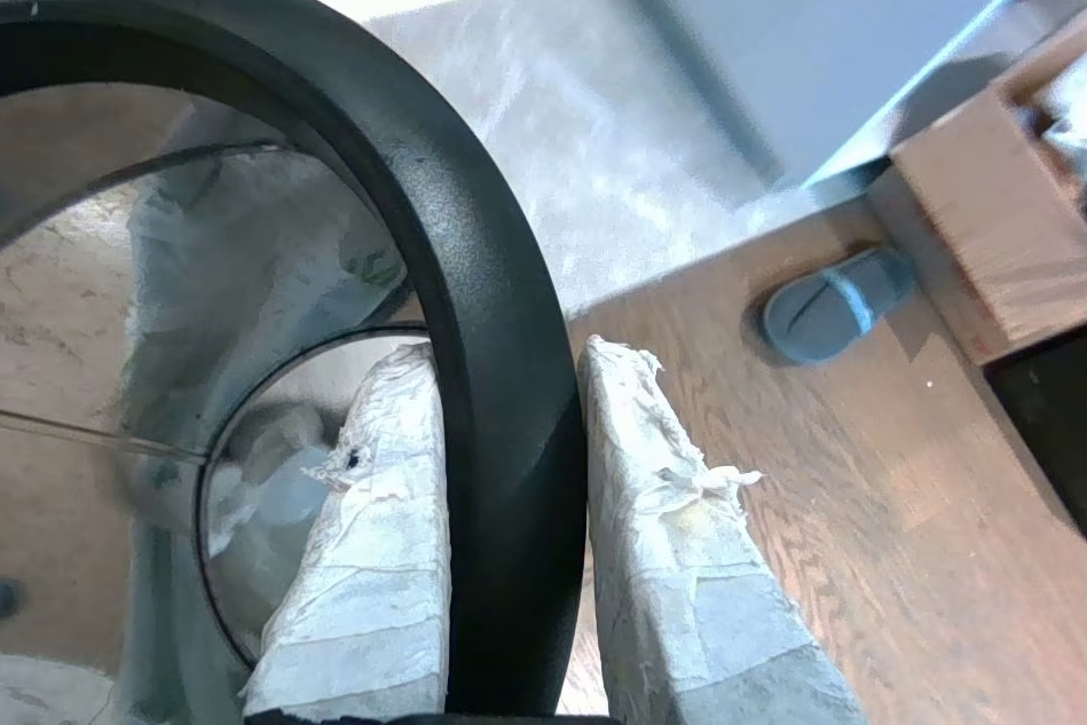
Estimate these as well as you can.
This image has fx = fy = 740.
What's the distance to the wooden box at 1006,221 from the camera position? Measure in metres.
0.916 metres

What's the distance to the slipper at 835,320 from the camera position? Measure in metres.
0.937 metres

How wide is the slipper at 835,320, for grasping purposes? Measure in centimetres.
10.2 centimetres

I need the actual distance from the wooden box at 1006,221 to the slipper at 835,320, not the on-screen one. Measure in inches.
9.5 inches

